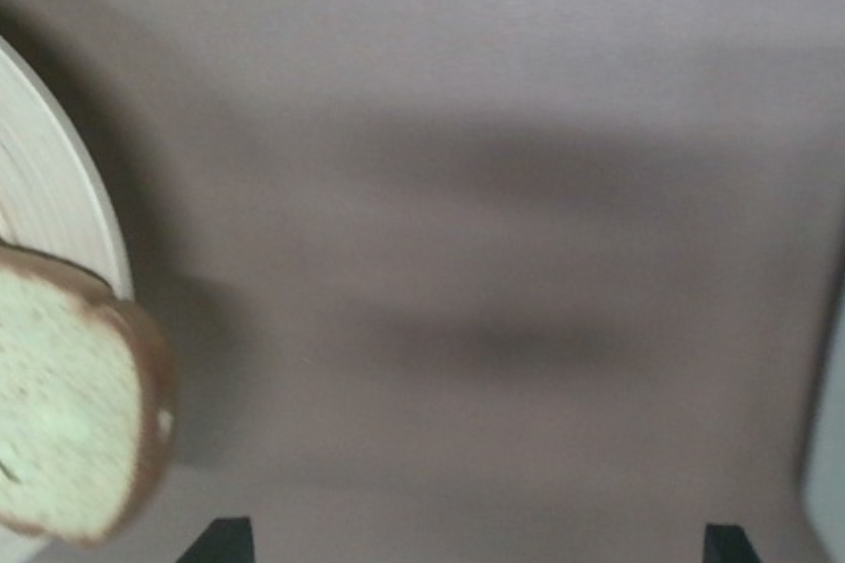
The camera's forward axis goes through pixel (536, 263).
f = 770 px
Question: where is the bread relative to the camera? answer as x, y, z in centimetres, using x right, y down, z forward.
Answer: [-21.3, 5.0, 32.5]

